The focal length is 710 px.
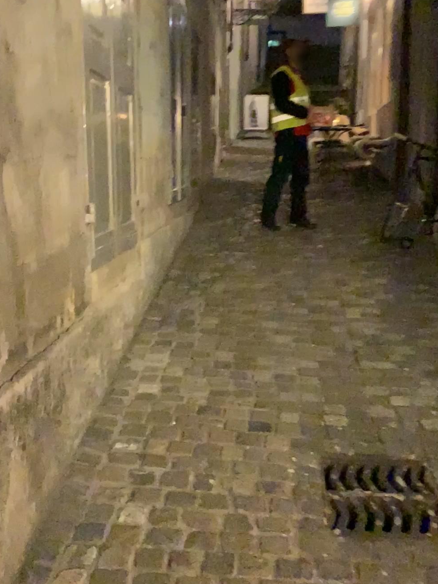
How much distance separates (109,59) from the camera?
308 cm

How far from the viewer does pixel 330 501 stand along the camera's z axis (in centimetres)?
231

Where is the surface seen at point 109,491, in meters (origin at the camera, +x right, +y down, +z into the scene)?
(-0.35, 0.65, 2.29)

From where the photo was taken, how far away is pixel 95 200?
2.89m

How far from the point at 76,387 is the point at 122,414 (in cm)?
30

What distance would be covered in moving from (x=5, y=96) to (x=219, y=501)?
1373mm

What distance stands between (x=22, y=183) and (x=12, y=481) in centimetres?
83

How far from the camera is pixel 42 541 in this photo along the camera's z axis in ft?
6.64

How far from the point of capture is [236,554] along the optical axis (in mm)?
2009

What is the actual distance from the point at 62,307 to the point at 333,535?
3.83ft

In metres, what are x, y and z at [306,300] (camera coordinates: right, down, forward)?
(0.55, 0.06, 4.48)

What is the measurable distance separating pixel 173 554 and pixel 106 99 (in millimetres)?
1897

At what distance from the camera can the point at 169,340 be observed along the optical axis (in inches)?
145

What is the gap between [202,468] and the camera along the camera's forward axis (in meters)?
2.47

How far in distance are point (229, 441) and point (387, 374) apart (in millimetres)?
1024

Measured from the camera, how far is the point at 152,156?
4815 mm

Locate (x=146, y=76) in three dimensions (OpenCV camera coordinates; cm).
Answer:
(-45, -132, 439)

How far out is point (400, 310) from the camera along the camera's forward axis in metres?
4.27
